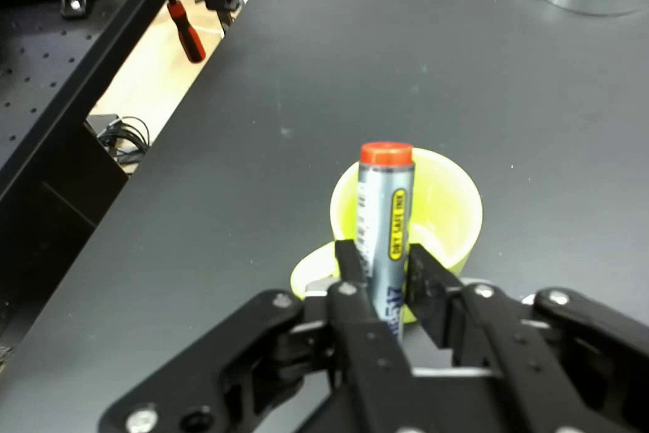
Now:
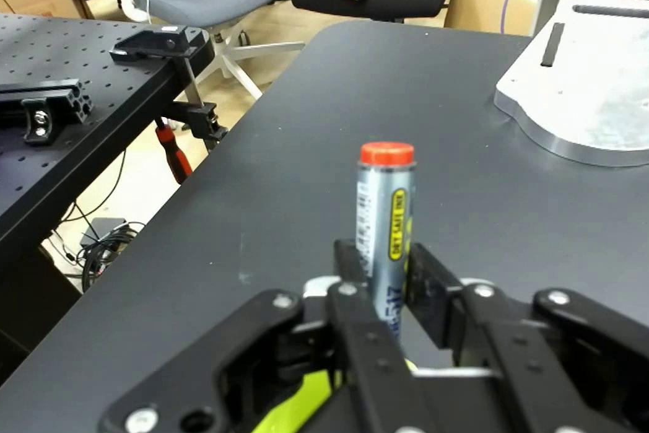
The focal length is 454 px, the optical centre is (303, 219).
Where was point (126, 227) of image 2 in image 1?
[120, 123]
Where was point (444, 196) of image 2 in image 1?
[457, 50]
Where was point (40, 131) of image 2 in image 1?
[75, 4]
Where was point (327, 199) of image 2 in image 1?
[351, 59]
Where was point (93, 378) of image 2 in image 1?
[171, 218]
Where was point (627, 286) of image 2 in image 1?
[611, 115]
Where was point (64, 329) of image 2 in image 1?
[135, 184]
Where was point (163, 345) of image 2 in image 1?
[226, 190]
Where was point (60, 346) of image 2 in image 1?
[136, 197]
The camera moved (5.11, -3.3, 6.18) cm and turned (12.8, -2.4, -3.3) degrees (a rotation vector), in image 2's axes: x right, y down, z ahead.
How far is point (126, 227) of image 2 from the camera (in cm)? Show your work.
Match in image 1: (120, 123)
Lens distortion: small
Without the rotation = (120, 123) rotated by (-12.8, 2.4, 3.3) degrees = (149, 217)
Parallax in x = 149 − 126 = 23 px
Pixels from centre = 149 − 303 = -154 px
Depth = (focal length × move right − pixels from centre × move ahead) ÷ parallax = (454 × 5.11 − (-154) × 6.18) ÷ 23 = (2319.94 − (-951.72)) ÷ 23 = 3271.66 ÷ 23 = 142.2 cm
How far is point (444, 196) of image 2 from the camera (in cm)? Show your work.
Match in image 1: (457, 50)
Lens distortion: small
Without the rotation = (457, 50) rotated by (-12.8, 2.4, 3.3) degrees = (476, 166)
Parallax in x = 476 − 444 = 32 px
Pixels from centre = 476 − 303 = 173 px
Depth = (focal length × move right − pixels from centre × move ahead) ÷ parallax = (454 × 5.11 − 173 × 6.18) ÷ 32 = (2319.94 − 1069.14) ÷ 32 = 1250.8 ÷ 32 = 39.1 cm
